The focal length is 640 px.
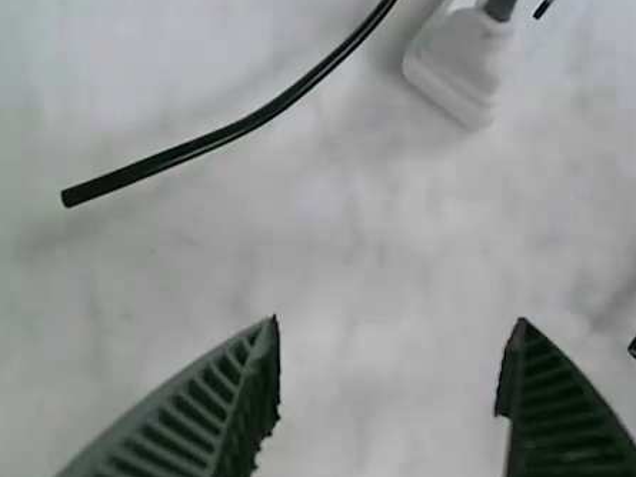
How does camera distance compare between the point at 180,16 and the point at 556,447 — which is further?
the point at 180,16

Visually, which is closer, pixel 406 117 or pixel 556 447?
pixel 556 447

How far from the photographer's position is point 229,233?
17.2 centimetres

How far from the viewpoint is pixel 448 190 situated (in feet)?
0.57

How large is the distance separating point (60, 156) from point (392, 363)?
0.10m

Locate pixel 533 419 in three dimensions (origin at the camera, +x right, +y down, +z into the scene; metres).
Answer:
(0.033, 0.027, 0.099)

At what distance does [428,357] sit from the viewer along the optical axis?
6.67 inches

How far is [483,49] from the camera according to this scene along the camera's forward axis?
14.3cm

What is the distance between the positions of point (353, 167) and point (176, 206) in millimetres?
49

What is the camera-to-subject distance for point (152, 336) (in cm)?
16.9

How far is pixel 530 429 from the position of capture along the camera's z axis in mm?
97

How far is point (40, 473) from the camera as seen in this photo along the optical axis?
0.538ft

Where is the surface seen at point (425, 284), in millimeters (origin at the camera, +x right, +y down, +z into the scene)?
(29, 12, 172)

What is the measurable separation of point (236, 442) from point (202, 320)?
0.07 meters

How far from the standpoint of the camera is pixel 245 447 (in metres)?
0.10

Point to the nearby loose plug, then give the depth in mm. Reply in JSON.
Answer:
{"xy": [462, 66], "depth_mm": 153}

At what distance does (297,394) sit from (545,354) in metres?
0.07
